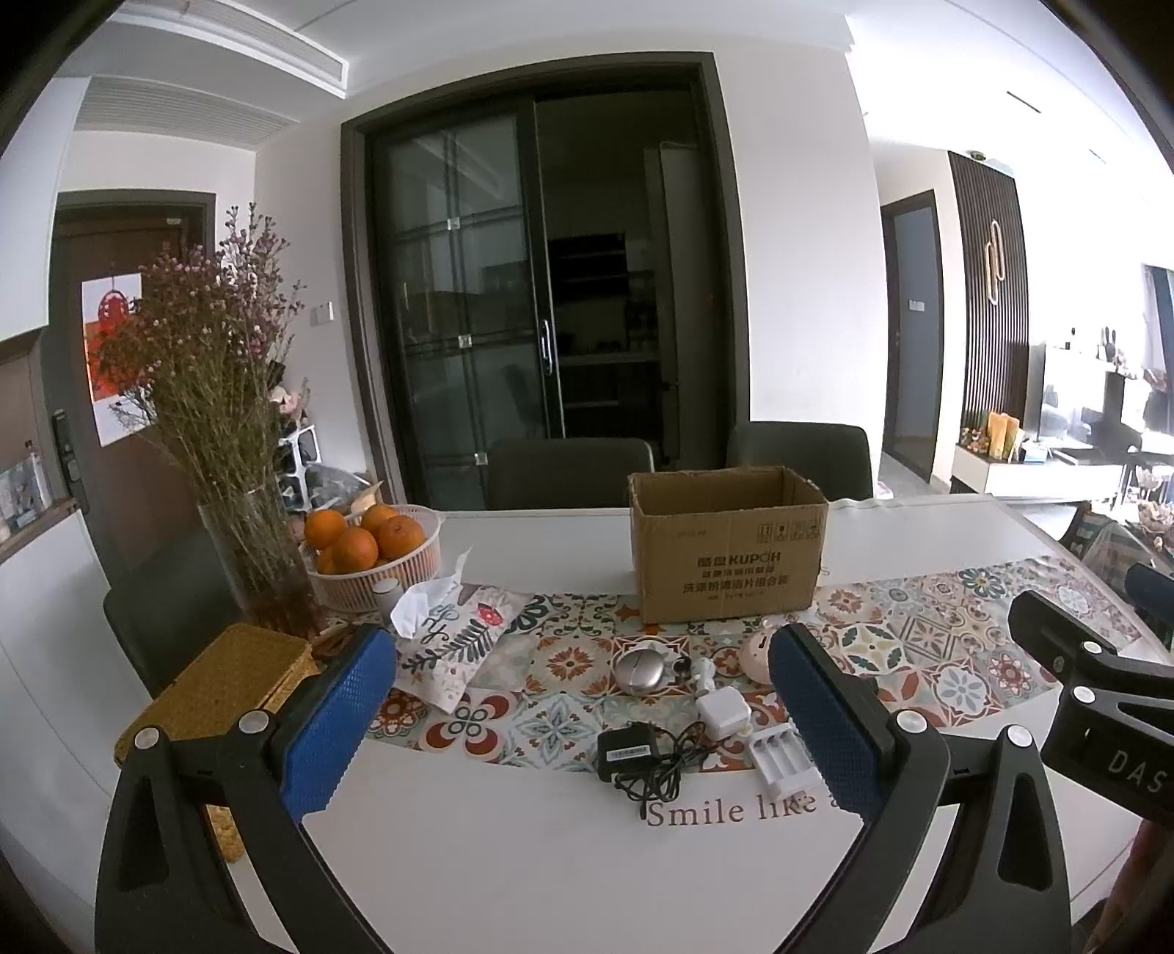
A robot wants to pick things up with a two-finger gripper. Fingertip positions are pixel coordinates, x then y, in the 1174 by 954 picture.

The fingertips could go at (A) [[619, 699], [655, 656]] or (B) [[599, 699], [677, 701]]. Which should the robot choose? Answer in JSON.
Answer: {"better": "A", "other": "slips"}

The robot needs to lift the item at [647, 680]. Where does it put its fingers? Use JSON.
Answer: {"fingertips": [[607, 679], [673, 677]]}

